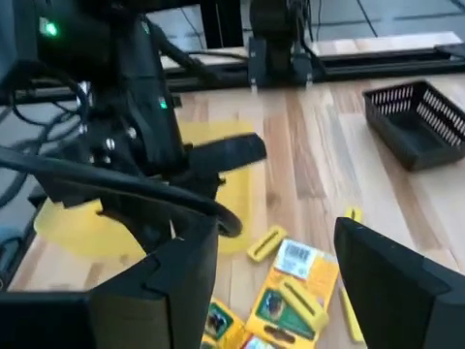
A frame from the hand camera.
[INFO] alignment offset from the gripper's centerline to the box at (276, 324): 1.9 cm right and 19.6 cm down
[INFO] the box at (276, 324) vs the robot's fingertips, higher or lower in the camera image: lower
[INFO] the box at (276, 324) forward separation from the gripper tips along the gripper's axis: 14.9 cm
